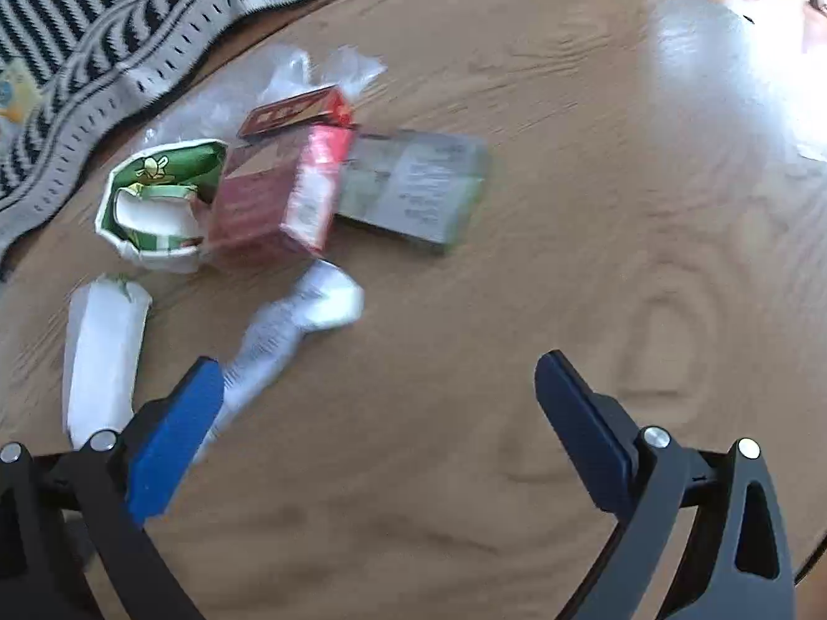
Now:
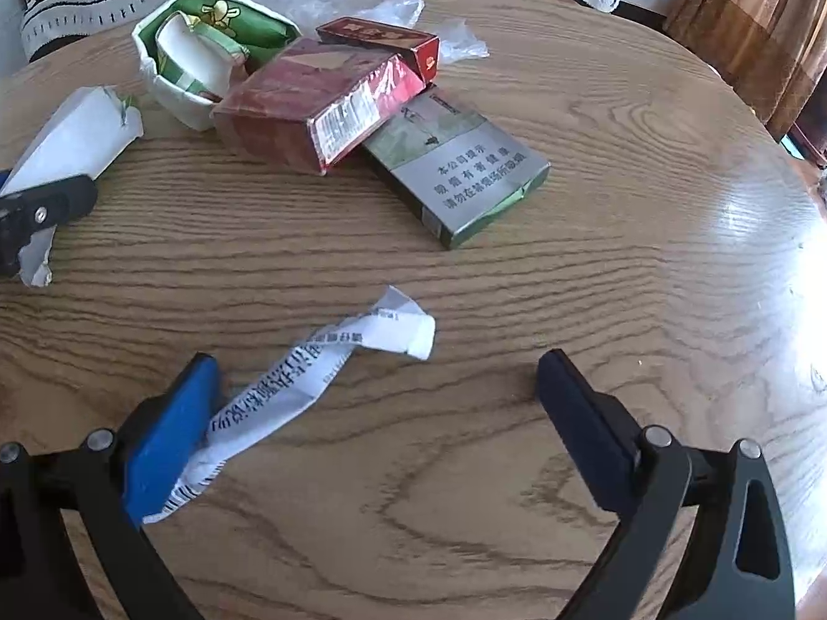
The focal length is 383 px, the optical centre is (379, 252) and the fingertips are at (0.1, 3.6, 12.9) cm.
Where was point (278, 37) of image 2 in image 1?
[210, 157]
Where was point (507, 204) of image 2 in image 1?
[473, 194]
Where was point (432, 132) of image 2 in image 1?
[377, 167]
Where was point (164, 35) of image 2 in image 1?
[122, 215]
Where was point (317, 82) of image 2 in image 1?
[266, 185]
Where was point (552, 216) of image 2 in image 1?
[511, 176]
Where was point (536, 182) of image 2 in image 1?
[482, 158]
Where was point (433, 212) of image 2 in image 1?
[416, 236]
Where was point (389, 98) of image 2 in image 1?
[330, 164]
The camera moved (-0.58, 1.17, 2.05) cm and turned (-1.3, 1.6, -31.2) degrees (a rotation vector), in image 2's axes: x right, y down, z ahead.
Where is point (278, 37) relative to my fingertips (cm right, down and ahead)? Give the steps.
In image 1: (210, 157)
Lens distortion: too large to triangulate
Depth ≈ 17.1 cm
Right of the camera ≈ -5.2 cm
Down from the camera ≈ -11.1 cm
Offset = (right, down, depth) − fingertips = (-5.2, -11.1, 17.1) − (0.1, 3.6, 12.9) = (-5.3, -14.7, 4.2) cm
Between the fingers? no
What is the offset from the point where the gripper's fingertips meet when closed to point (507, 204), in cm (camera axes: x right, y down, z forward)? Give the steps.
In image 1: (473, 194)
Lens distortion: small
Corrected for the turn = (473, 194) rotated by (1.3, -1.6, 31.2) degrees = (481, 240)
Parallax in y = 240 − 204 = 36 px
Pixels from centre = 240 − 252 = -12 px
Depth = (focal length × move down − pixels from centre × move ahead) ÷ parallax = (383 × 1.17 − (-12) × 2.05) ÷ 36 = (448.11 − (-24.6)) ÷ 36 = 472.71 ÷ 36 = 13.1 cm
Right of the camera ≈ 4.6 cm
Down from the camera ≈ -1.7 cm
Offset = (right, down, depth) − fingertips = (4.6, -1.7, 13.1) − (0.1, 3.6, 12.9) = (4.5, -5.3, 0.2) cm
Between the fingers? no
